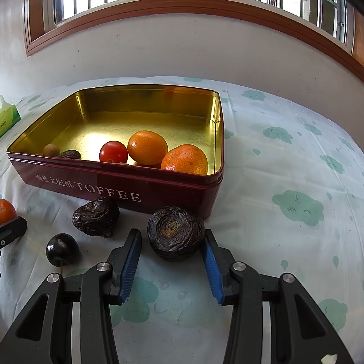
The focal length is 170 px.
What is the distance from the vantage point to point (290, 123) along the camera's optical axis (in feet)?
0.938

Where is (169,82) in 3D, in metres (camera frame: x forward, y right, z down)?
(0.380, -0.027, -0.250)

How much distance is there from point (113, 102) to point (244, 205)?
0.820 feet

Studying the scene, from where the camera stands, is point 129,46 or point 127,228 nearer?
point 127,228

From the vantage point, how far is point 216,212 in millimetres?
145

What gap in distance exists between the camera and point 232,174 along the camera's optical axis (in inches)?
6.95

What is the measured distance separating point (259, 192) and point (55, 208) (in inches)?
8.05

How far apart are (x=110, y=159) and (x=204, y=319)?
6.00 inches

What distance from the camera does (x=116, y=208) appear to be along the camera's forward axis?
4.73 inches

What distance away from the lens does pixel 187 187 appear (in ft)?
0.354

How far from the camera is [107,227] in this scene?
107mm

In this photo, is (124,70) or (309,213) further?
(124,70)

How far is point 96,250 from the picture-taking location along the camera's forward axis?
114 mm

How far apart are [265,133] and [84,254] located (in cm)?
28.1

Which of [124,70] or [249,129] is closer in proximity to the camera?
[249,129]

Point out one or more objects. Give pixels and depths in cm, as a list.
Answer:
- dark cherry (63,248): 9.3 cm
- wrinkled dark passion fruit (175,233): 10.4 cm
- red toffee tin (126,184): 11.5 cm

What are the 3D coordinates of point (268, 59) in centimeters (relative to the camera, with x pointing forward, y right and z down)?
(40.1, 28.5, -39.7)

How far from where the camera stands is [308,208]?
15.1 cm
